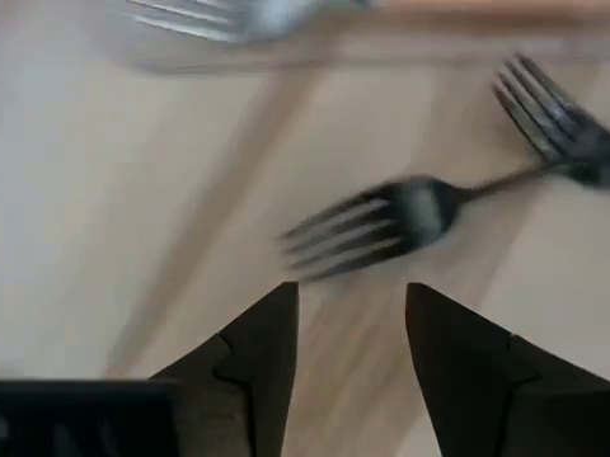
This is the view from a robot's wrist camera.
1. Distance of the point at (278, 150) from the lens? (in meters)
About 0.152 meters.
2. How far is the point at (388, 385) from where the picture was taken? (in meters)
About 0.137 meters.
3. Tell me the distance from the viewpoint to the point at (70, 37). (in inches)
About 6.5 inches.
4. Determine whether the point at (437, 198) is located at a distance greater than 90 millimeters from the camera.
Yes.
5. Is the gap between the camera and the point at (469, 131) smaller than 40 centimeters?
Yes.
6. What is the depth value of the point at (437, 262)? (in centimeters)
About 14.3 centimeters.
